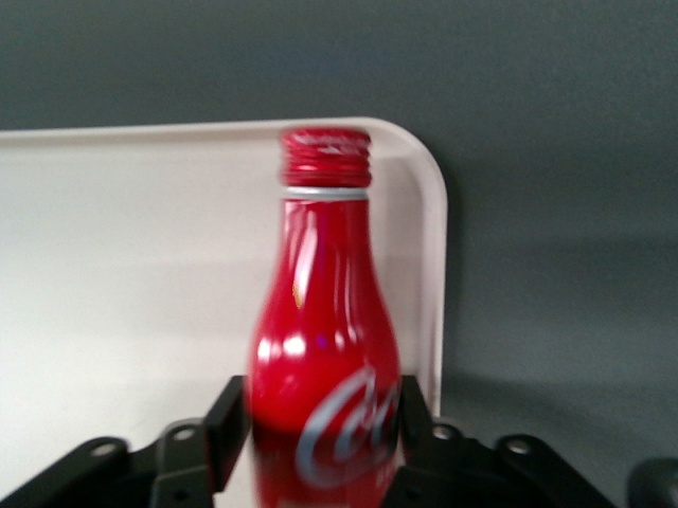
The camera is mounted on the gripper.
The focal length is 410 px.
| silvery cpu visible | no |
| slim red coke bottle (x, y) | [324, 350] |
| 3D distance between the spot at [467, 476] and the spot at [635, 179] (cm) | 13.3 |
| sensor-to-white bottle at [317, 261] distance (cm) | can't see any white bottle |
